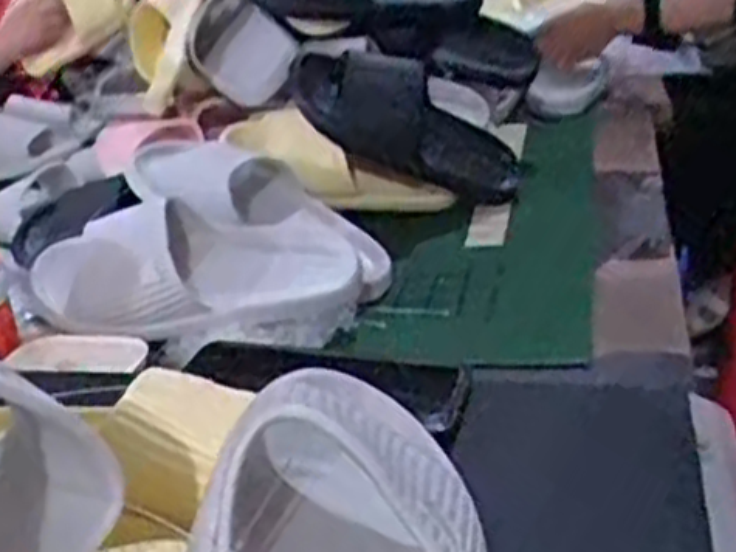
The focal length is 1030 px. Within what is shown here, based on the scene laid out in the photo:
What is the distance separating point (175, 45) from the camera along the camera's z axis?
1260 millimetres

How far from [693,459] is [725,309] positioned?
103.5 centimetres

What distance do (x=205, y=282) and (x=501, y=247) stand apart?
1.027ft

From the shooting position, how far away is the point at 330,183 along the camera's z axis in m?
1.16

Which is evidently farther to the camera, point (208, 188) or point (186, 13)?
point (186, 13)

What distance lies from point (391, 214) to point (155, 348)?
1.236 ft

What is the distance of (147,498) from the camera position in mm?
437

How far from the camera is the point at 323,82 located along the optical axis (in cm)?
114.2

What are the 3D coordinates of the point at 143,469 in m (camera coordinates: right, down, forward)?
(-0.097, 0.083, 0.440)

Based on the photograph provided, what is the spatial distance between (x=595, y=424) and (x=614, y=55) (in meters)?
1.17

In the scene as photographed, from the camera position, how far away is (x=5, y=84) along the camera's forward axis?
6.425 feet

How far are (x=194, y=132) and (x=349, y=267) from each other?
381mm

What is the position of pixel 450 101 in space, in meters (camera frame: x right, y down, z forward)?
(0.108, -0.229, 1.352)

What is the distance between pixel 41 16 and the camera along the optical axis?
1.95 m

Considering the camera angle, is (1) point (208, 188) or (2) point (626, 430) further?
(1) point (208, 188)

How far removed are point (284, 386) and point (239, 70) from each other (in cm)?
88.3

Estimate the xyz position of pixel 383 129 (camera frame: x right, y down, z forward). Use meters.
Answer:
(0.018, -0.171, 1.203)

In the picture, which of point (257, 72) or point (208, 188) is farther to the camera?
point (257, 72)

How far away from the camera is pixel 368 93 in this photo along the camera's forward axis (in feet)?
3.89

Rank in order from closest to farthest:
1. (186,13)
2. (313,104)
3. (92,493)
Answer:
1. (92,493)
2. (313,104)
3. (186,13)

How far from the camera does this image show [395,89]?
1176mm

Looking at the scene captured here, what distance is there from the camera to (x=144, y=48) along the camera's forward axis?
4.572 feet

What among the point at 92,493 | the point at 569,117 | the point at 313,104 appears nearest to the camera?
the point at 92,493
